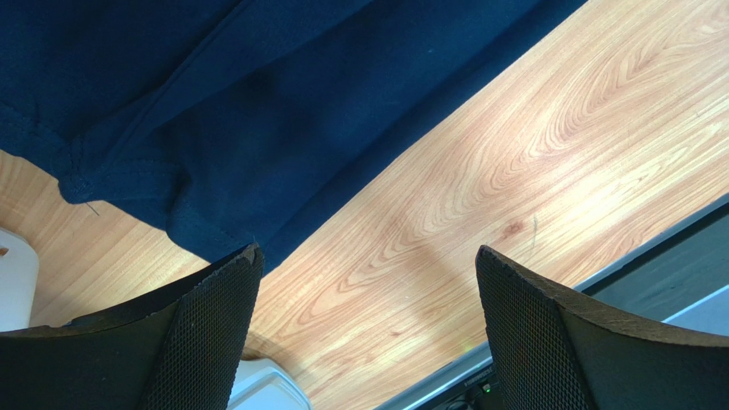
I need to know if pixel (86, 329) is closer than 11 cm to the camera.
Yes.
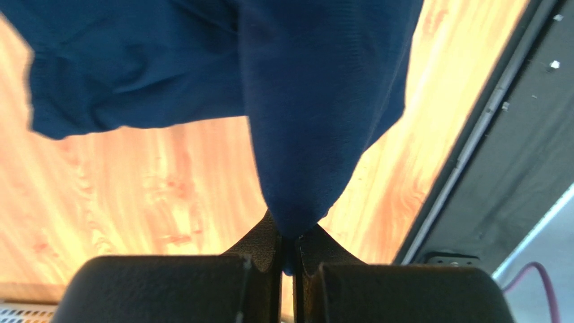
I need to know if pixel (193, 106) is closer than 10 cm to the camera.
No.
